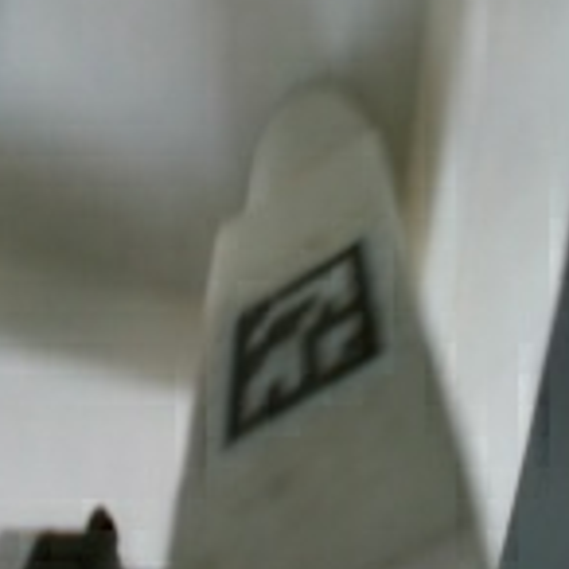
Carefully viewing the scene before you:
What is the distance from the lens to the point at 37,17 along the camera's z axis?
13.6 cm

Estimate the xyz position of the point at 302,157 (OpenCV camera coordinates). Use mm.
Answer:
(4, -15, 126)

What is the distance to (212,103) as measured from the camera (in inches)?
5.48

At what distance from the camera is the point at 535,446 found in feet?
0.528

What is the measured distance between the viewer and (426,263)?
120 mm

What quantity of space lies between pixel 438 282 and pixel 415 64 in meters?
0.032

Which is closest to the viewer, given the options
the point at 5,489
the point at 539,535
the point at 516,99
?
the point at 516,99

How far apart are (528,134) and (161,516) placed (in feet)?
0.283

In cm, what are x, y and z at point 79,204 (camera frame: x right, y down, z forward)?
(-4.6, -1.0, 14.5)

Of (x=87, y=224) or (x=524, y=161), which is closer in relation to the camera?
(x=524, y=161)

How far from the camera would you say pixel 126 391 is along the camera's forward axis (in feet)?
0.424

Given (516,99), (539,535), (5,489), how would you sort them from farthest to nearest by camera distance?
(539,535) > (5,489) > (516,99)

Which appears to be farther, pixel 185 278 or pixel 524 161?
pixel 185 278

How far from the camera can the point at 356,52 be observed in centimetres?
13.6

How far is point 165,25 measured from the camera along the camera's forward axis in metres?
0.136

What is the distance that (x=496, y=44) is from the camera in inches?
4.28

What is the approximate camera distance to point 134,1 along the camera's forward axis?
135 millimetres

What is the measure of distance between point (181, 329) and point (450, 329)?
5.9 centimetres

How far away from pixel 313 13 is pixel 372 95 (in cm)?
1.7

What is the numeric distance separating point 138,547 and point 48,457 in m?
0.021

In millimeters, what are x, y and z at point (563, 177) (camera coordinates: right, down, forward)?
(54, -12, 114)
